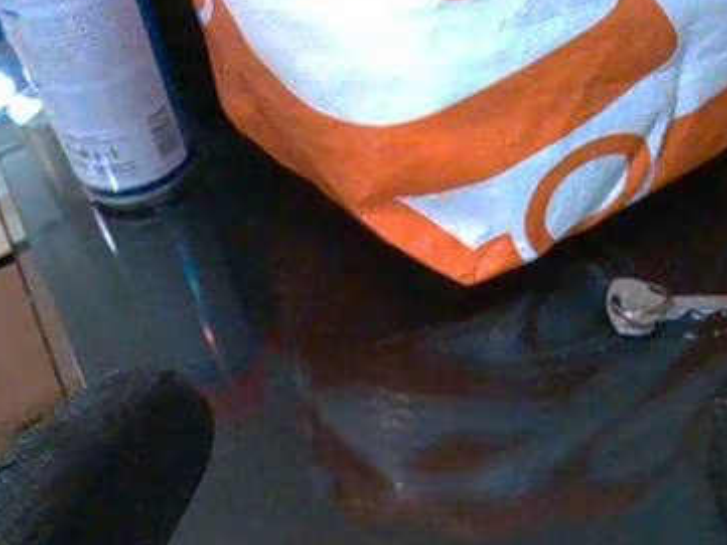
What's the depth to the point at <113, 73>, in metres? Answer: Its depth is about 0.361 m.
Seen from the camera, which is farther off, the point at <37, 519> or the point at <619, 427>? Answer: It would be the point at <619, 427>.
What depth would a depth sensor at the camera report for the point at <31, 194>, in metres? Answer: It's 0.433 m away.
